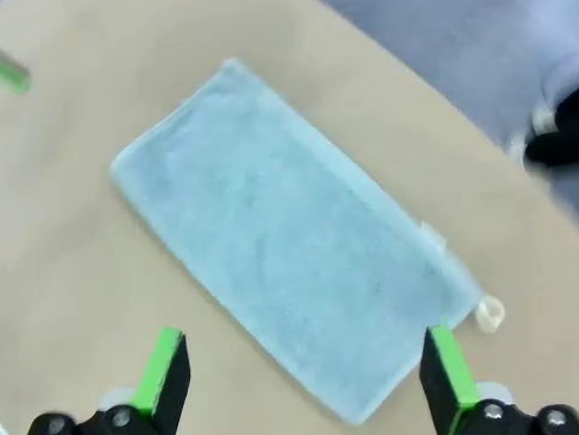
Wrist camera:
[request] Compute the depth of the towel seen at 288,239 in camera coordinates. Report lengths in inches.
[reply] 15.4 in
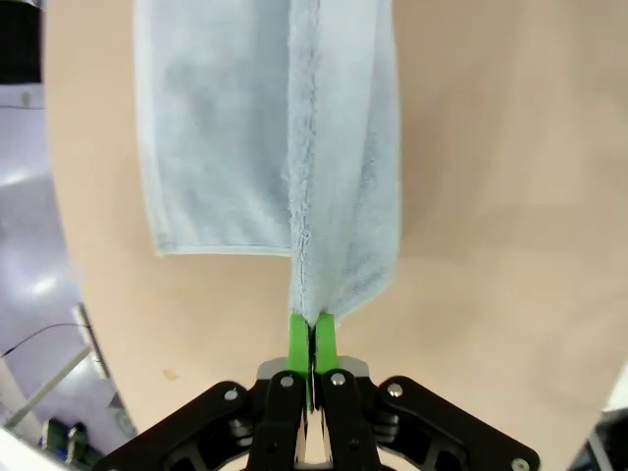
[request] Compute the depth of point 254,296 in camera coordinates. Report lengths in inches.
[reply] 11.5 in
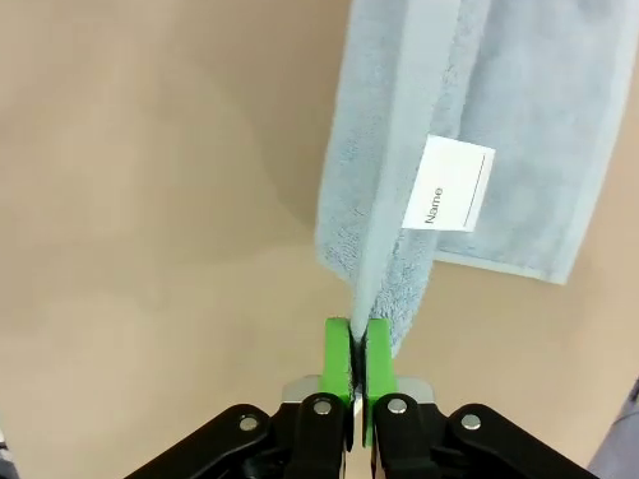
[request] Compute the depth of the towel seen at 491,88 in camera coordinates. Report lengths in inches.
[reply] 10.2 in
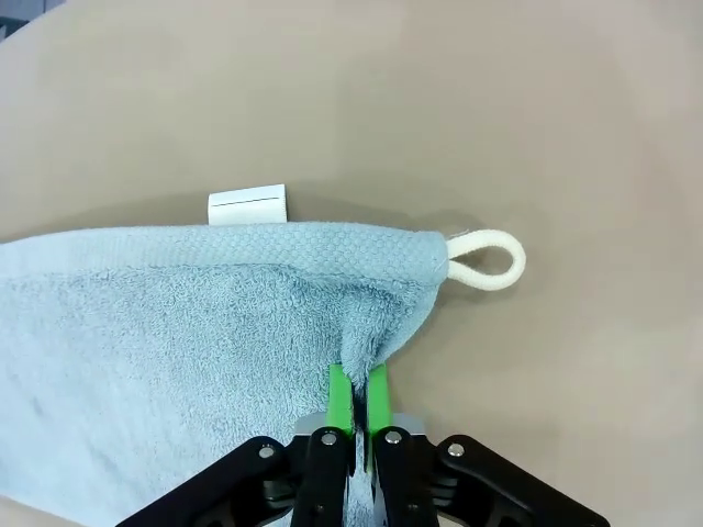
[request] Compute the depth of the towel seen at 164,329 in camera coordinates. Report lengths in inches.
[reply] 5.6 in
